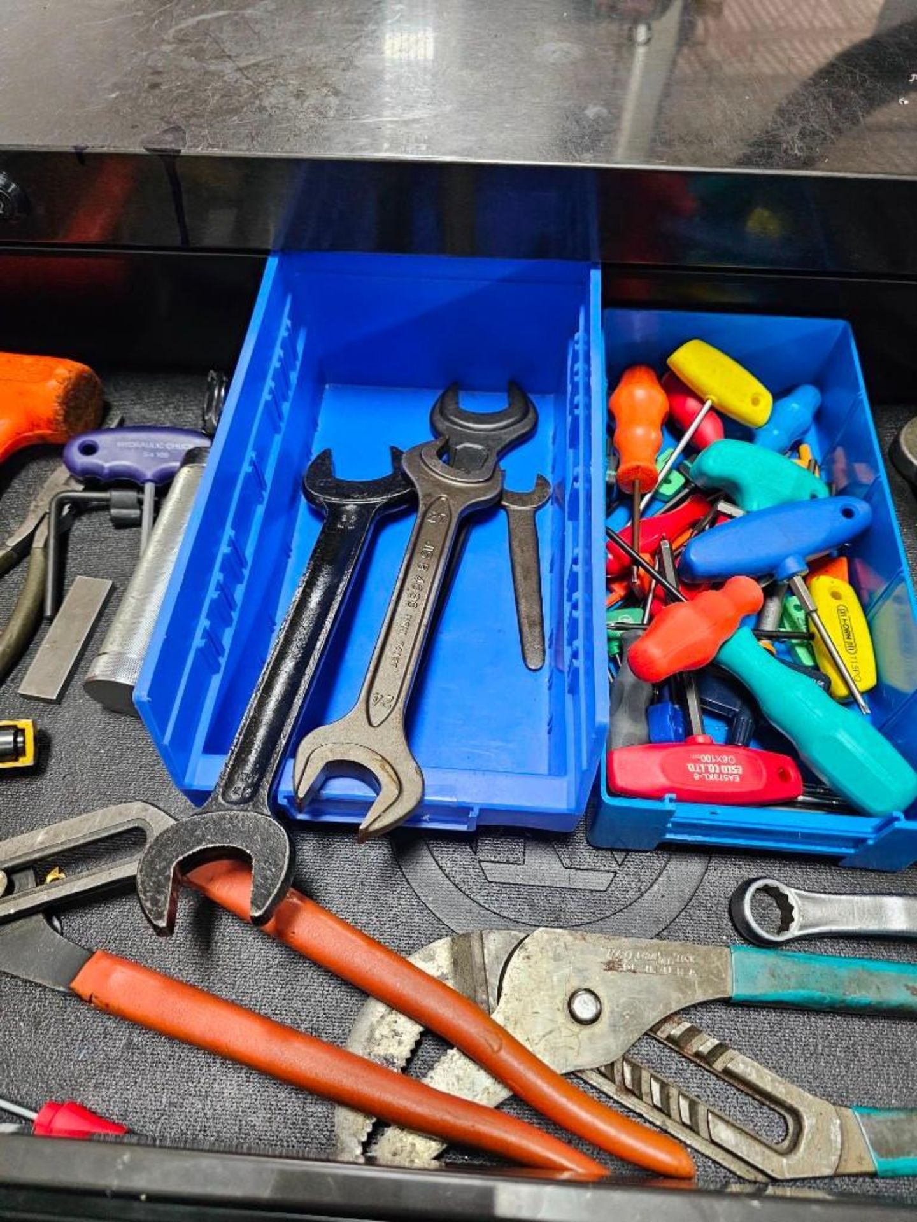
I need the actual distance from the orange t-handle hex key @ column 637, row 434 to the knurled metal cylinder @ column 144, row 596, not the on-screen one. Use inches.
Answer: 9.0 inches
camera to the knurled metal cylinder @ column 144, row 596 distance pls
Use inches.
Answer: 16.8 inches
